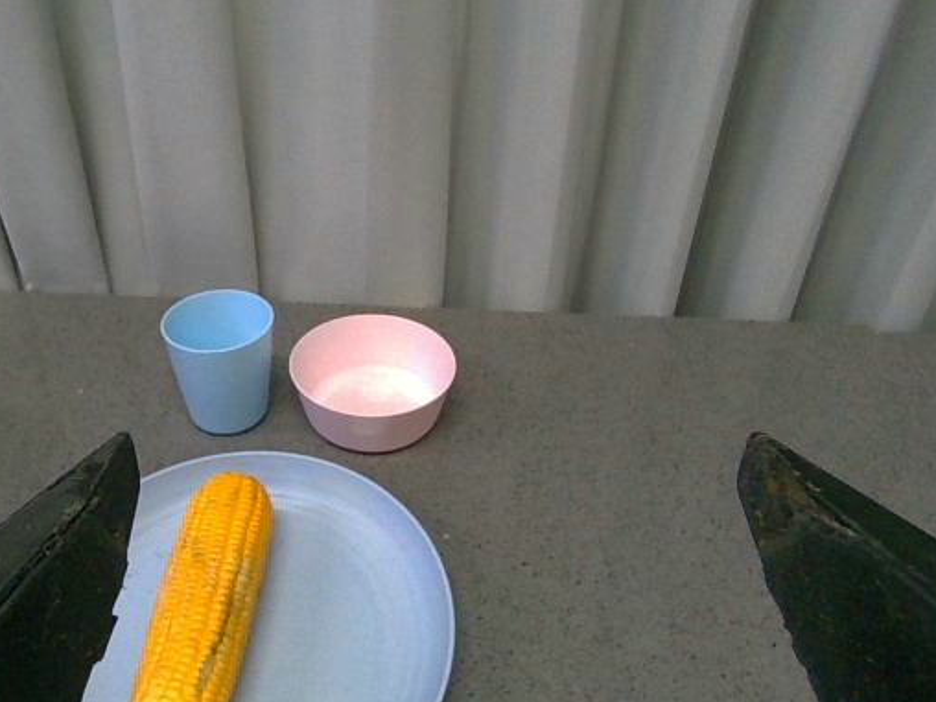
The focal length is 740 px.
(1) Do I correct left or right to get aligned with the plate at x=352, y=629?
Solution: My answer: left.
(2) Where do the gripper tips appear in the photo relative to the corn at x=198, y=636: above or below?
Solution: In the photo, the gripper tips are above the corn at x=198, y=636.
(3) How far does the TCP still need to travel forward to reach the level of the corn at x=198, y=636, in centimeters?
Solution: It's 13.5 cm.
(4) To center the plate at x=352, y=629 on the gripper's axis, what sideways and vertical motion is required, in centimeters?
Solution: You'd move 1.4 cm to the left and 28.3 cm down.
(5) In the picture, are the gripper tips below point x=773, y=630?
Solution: No.
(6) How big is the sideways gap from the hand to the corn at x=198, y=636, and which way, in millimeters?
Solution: Around 85 mm to the left.
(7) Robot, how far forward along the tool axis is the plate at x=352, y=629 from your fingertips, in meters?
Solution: Something like 0.170 m.
